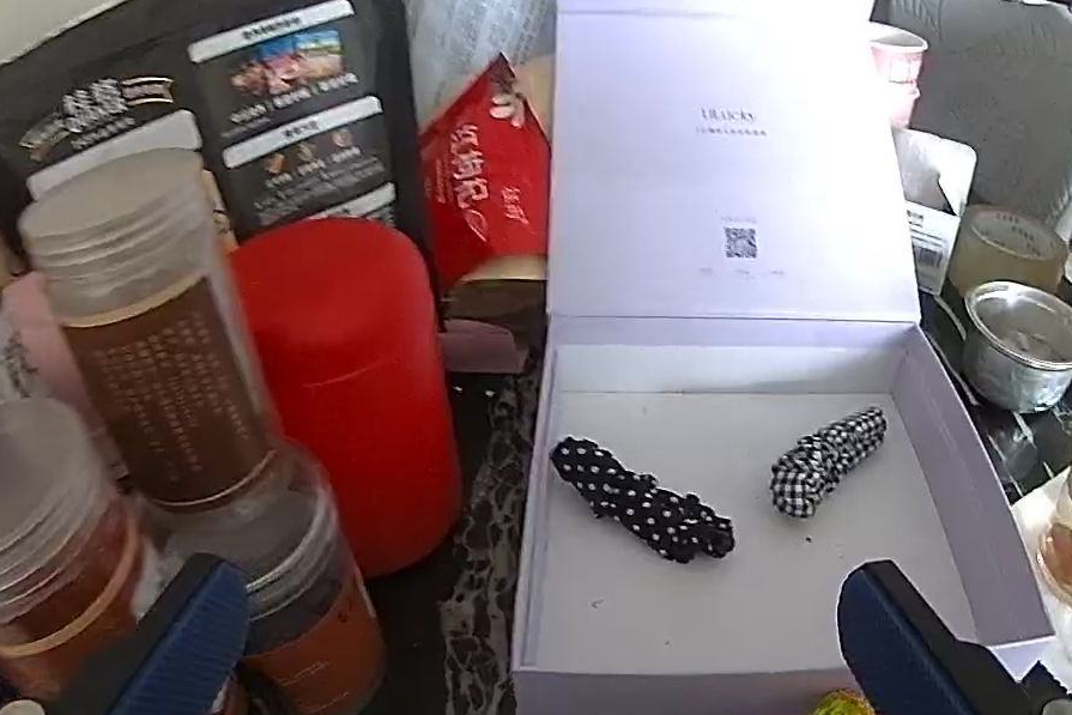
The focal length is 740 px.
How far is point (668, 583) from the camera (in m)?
0.33
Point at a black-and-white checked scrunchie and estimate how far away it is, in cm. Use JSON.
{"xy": [809, 471], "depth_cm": 33.8}
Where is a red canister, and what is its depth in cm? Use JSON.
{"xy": [335, 298], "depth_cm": 27.3}
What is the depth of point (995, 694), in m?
0.07
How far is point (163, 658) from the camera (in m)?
0.08
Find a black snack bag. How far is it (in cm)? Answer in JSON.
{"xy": [270, 66], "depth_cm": 32.4}
